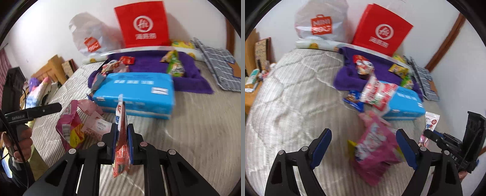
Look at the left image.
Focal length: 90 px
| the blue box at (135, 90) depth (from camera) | 16 cm |
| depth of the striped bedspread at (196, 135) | 13 cm |
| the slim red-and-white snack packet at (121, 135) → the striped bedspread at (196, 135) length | 15 cm |
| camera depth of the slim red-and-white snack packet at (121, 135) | 11 cm |
